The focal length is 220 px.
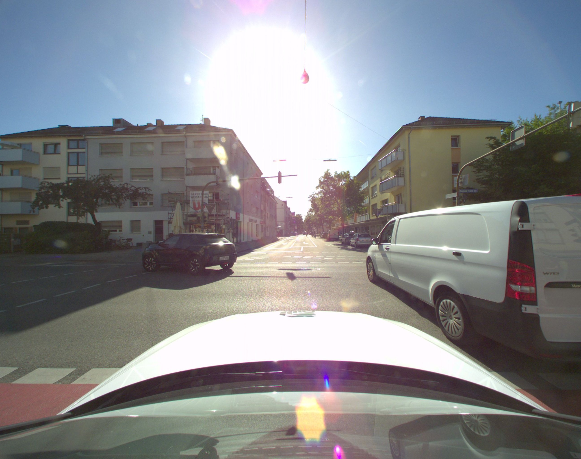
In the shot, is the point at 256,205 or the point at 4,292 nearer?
the point at 4,292

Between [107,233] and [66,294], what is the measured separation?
17.8 meters

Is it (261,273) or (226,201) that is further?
(226,201)

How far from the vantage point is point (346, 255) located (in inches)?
553

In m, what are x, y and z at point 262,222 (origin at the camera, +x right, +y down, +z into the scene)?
(-5.72, -1.03, 38.45)

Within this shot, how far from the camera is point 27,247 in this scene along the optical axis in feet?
53.3

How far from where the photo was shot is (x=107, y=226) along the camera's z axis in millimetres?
23775

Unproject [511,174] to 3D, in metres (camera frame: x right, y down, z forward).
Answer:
(16.11, -3.92, 16.16)

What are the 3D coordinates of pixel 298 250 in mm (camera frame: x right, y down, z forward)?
(381, 1885, 18691)

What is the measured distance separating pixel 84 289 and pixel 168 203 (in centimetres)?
1983

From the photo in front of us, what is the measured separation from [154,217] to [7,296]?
1957 cm

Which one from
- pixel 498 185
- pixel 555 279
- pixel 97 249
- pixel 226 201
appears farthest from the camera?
pixel 226 201

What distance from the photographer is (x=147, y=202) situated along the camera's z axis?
77.4 ft

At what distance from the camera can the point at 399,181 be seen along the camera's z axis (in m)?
22.8

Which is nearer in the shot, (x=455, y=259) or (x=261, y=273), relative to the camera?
(x=455, y=259)

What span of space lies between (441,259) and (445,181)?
23860 mm

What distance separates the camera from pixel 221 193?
23.0 m

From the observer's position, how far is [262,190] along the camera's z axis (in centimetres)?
4198

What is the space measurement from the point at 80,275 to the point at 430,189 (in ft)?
87.5

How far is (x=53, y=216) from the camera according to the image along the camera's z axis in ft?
78.4

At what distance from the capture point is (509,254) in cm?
214

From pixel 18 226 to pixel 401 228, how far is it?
38.2 m

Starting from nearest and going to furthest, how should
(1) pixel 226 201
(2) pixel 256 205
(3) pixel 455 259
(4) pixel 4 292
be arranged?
1. (3) pixel 455 259
2. (4) pixel 4 292
3. (1) pixel 226 201
4. (2) pixel 256 205
